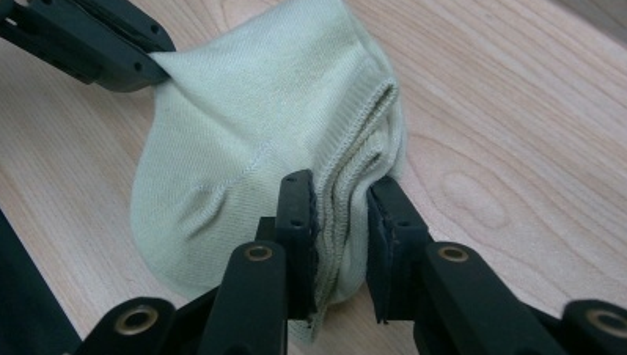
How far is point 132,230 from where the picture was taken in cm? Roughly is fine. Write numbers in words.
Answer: eleven centimetres
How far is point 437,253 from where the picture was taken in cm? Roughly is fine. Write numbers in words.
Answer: seven centimetres
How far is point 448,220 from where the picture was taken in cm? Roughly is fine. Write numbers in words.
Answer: eleven centimetres
